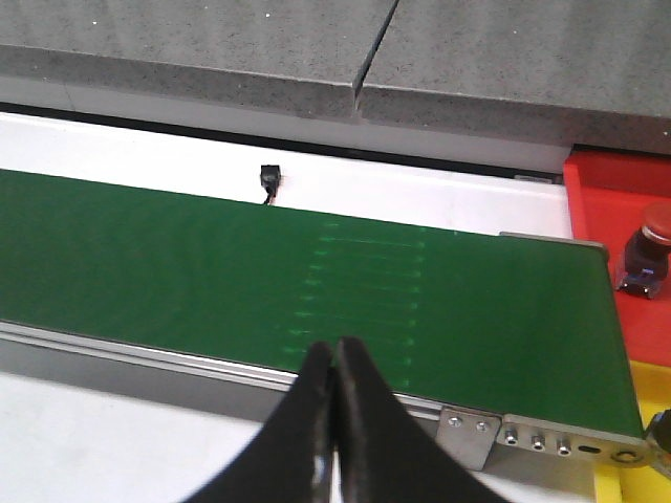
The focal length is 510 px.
> What depth does the camera see pixel [93, 386] at in millimetres? Roughly is fine. Tell me briefly.
About 381 mm.
> What's nearer the camera in this picture, pixel [505, 205] or pixel [540, 460]? Tell me briefly.
That would be pixel [540, 460].
> Between pixel [505, 205] and pixel [93, 386], what's the distance in millimetres? Roughly is fine. Tell me briefly.
It's about 405 mm.
